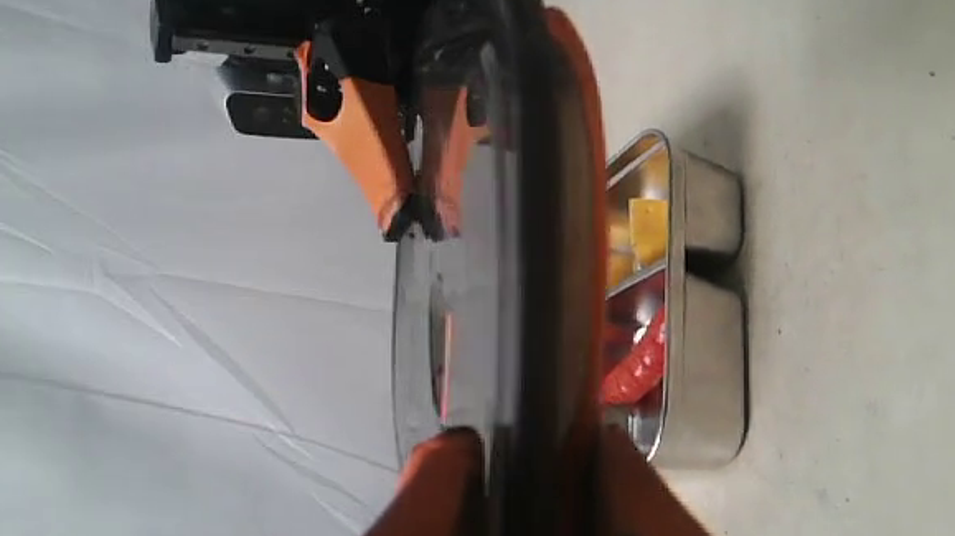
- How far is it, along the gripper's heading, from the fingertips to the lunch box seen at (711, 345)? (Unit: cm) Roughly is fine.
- Roughly 31cm.
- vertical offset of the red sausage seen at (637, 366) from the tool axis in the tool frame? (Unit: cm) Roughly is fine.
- You'd move 17cm down.
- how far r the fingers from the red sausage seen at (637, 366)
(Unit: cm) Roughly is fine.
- Close to 42cm.
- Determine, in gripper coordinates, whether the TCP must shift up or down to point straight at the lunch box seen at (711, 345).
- It's down in the gripper's frame.
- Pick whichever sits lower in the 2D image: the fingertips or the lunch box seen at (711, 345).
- The fingertips are lower in the 2D image.
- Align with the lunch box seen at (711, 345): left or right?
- I'd say right.
